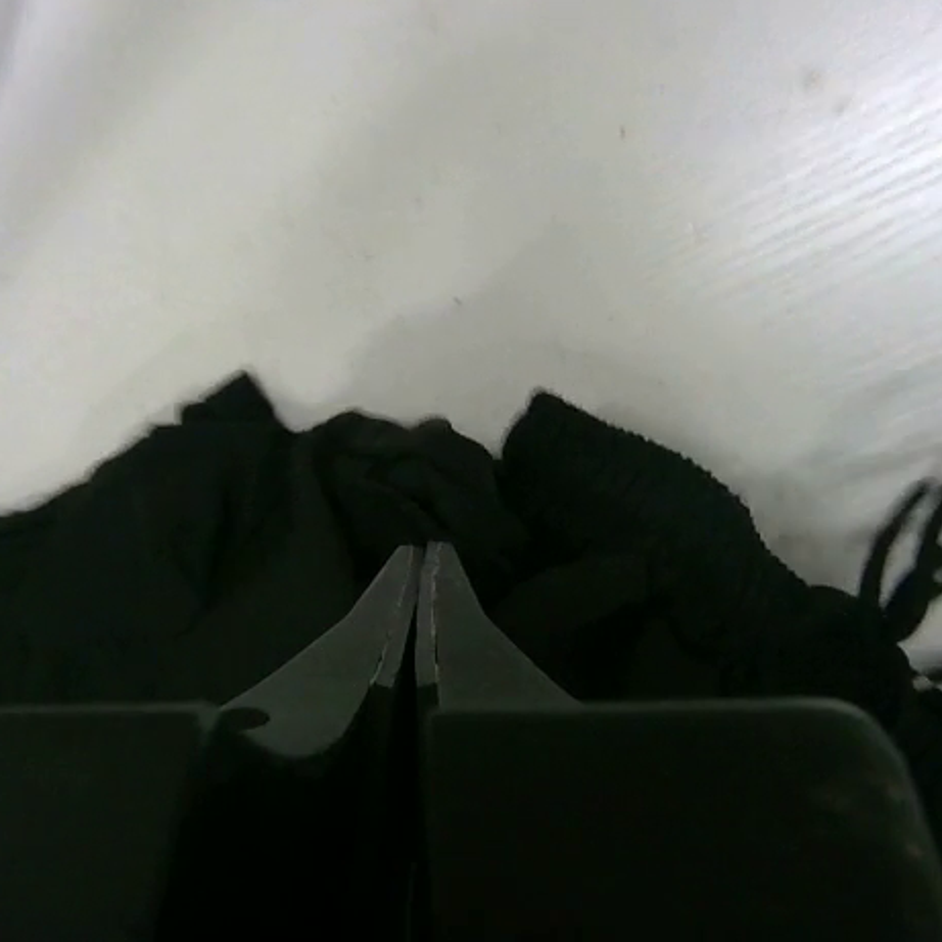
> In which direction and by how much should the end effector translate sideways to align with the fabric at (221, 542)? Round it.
0.10 metres to the left
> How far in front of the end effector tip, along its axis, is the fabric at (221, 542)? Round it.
0.12 metres
